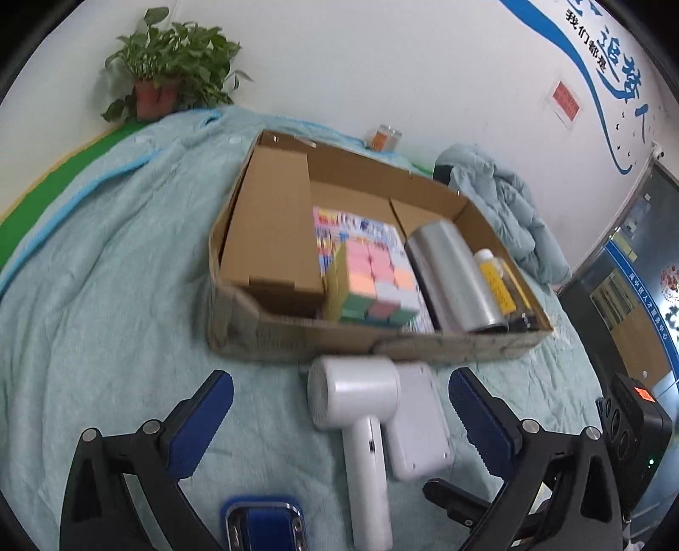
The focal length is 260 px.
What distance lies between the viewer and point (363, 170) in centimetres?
41.5

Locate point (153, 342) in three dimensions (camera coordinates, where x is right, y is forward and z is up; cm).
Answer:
(-14.8, 16.8, -3.9)

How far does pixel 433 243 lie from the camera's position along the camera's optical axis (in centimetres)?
28.6

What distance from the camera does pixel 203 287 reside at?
21.8cm

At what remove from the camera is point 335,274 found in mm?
185

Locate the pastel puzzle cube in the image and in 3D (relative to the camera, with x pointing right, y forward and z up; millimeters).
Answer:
(373, 284), at (22, 168, 6)

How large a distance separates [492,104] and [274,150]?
0.936 meters

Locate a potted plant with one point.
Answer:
(170,76)

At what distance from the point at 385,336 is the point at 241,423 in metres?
0.122

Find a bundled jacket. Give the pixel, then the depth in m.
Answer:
(509,211), 0.517 m

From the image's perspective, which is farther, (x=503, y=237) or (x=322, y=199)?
(x=503, y=237)

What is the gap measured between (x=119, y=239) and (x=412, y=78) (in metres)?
0.907

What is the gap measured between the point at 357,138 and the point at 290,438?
0.892 m

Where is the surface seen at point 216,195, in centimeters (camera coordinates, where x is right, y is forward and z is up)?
(-16.7, 31.0, 13.4)

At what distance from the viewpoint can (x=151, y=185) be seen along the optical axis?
26.5 centimetres

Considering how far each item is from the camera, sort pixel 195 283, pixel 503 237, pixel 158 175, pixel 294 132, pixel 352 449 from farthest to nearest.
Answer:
pixel 294 132 > pixel 503 237 > pixel 158 175 > pixel 195 283 > pixel 352 449

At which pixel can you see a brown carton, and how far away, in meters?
(271,237), 0.200 meters

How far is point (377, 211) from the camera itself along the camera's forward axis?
42.4 cm

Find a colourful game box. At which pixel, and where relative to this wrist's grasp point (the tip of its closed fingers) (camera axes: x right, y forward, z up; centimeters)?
[352,228], offset (1.5, 16.4, 11.0)

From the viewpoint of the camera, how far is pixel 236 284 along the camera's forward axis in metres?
0.163

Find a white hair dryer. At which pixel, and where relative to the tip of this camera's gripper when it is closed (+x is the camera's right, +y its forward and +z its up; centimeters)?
[356,406], offset (1.2, 3.0, -4.0)

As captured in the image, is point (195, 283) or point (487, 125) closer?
point (195, 283)

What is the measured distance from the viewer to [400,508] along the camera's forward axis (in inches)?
5.87
